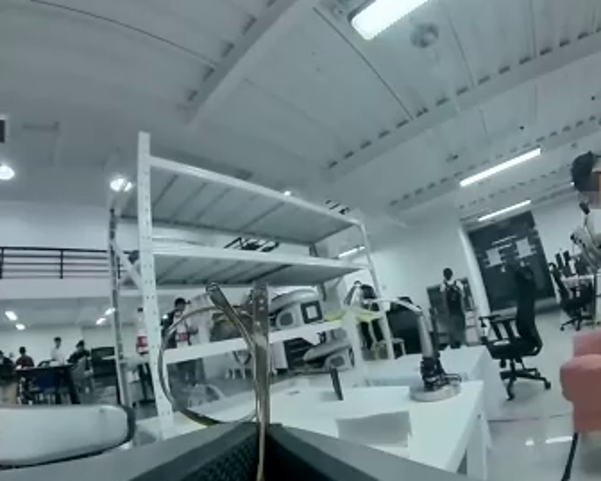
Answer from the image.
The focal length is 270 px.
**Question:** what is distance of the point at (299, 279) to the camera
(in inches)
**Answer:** About 87.1 in.

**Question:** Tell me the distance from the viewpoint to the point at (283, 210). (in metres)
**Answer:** About 1.909 m.

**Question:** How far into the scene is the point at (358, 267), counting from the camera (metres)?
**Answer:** About 2.186 m.

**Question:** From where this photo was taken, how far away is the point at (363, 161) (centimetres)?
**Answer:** About 319.5 cm.

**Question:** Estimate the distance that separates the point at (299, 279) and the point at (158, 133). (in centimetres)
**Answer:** About 182.1 cm.

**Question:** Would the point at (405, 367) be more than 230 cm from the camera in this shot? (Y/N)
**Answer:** N.

